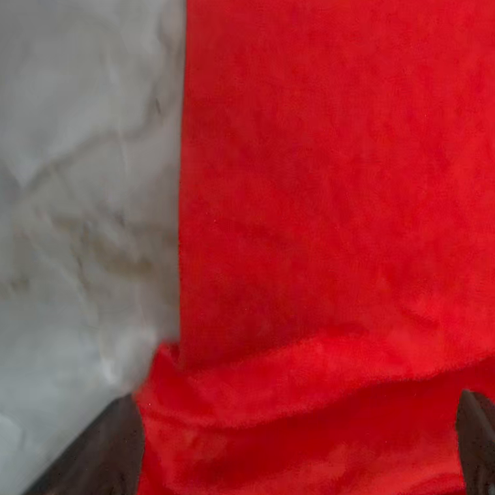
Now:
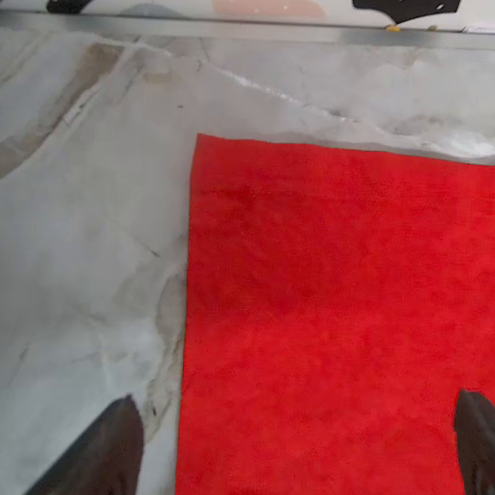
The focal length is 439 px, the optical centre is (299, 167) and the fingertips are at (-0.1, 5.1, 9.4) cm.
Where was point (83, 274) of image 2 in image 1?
out of view
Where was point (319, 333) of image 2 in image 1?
[315, 57]
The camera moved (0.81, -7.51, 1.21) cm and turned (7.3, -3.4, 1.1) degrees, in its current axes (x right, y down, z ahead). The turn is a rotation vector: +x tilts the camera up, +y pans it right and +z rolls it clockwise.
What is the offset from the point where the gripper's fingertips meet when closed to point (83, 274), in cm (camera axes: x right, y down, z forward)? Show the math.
In image 1: out of view, so can't triangulate
Depth by eye ~ 15.5 cm
Right of the camera ~ -7.6 cm
Down from the camera ~ 3.5 cm
From the fingertips = (right, down, depth) - fingertips = (-7.6, 3.5, 15.5) - (-0.1, 5.1, 9.4) = (-7.5, -1.6, 6.1) cm
Between the fingers? no
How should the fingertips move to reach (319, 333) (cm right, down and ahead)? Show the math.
In image 1: (315, 57)
Lens distortion: small, but non-square pixels can throw off triangulation
Depth by eye ~ 15.9 cm
Right of the camera ~ 0.7 cm
Down from the camera ~ 5.6 cm
From the fingertips = (right, down, depth) - fingertips = (0.7, 5.6, 15.9) - (-0.1, 5.1, 9.4) = (0.8, 0.5, 6.5) cm
Between the fingers? no
